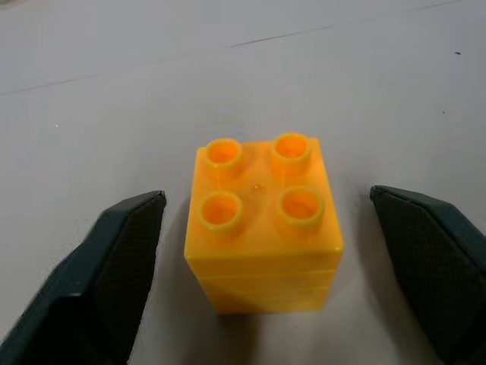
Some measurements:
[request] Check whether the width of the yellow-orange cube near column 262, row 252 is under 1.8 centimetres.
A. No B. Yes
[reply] A
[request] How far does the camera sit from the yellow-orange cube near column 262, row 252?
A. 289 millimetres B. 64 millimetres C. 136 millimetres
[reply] B
